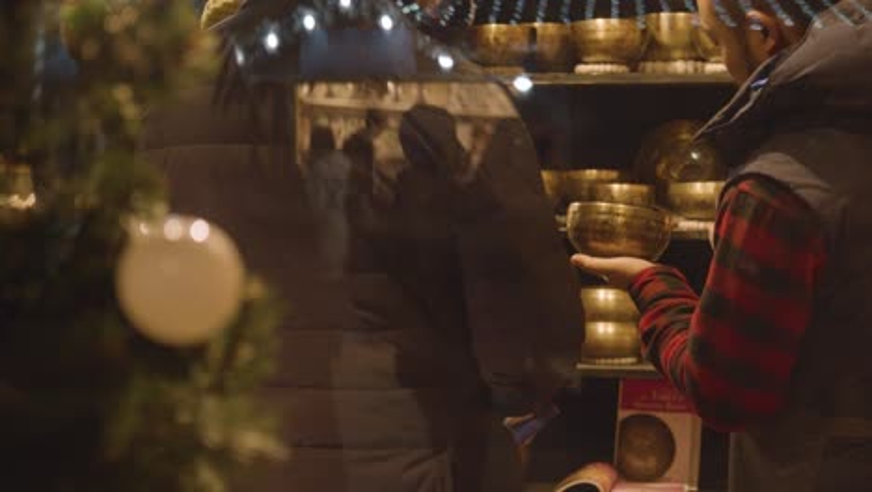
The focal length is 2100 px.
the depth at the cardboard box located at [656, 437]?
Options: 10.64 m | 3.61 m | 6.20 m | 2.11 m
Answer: 3.61 m
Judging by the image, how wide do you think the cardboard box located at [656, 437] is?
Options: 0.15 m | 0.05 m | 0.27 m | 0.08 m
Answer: 0.15 m
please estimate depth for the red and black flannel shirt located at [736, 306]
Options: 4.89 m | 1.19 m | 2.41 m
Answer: 2.41 m
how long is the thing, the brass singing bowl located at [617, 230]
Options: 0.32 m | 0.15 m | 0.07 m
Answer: 0.15 m
